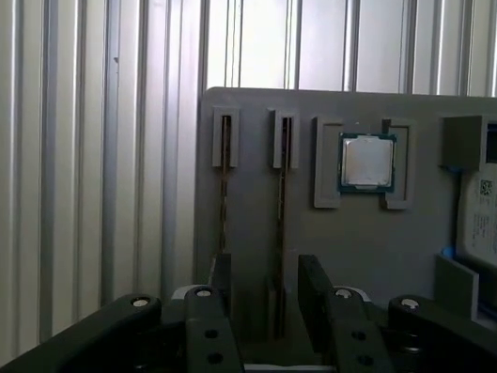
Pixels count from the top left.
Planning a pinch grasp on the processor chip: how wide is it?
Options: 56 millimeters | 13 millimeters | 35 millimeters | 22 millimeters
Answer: 35 millimeters
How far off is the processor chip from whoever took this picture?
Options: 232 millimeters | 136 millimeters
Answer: 232 millimeters
